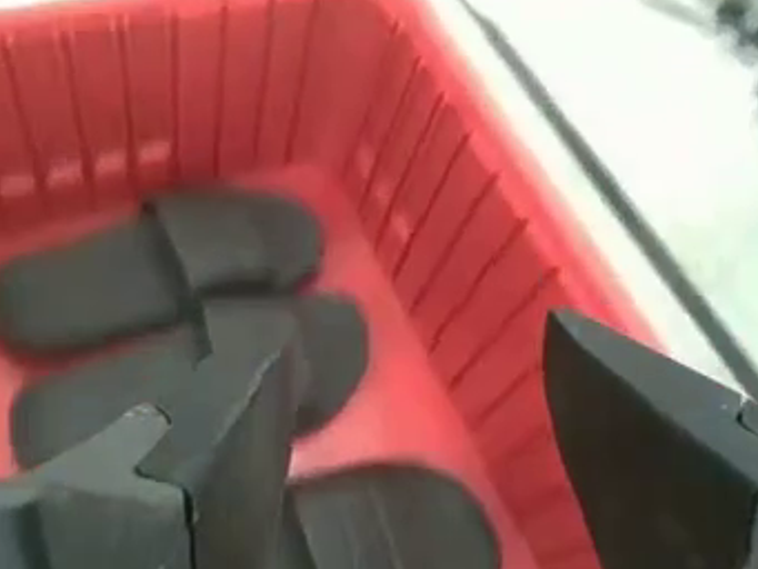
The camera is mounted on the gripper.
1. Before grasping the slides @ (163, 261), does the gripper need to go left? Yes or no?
yes
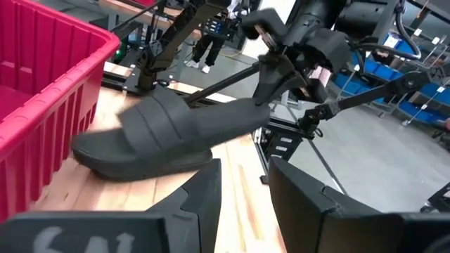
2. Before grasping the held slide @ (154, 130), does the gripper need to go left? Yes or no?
yes
